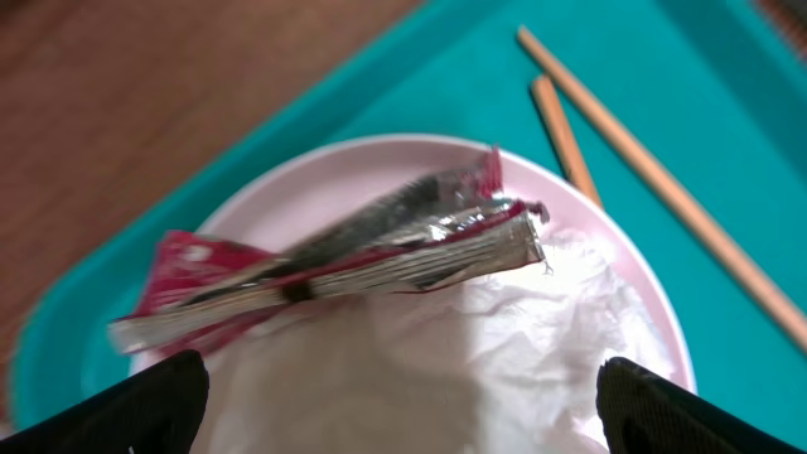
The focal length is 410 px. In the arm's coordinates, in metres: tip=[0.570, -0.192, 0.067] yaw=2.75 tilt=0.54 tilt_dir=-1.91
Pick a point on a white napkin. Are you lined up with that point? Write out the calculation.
White napkin: at (449, 371)
Going straight down, the gripper lands at: (406, 333)
Gap right in the image ≈ 0.016 m
Gap up in the image ≈ -0.013 m
Image right, in the arm's axes = (cos(yaw), sin(yaw)) = (cos(2.75), sin(2.75)) = (-0.924, 0.382)
Image up, in the arm's axes = (-sin(yaw), cos(yaw)) = (-0.382, -0.924)
Move = gap right × image right + gap up × image up = 0.016 × (-0.924, 0.382) + (-0.013) × (-0.382, -0.924) = (-0.010, 0.018) m
New position = tip + move = (0.570, -0.192) + (-0.010, 0.018) = (0.560, -0.174) m
Distance to move = √((-0.010)² + 0.018²) = 0.021 m
Lined up (within 0.02 m)? 0.021 ≥ 0.02, so no
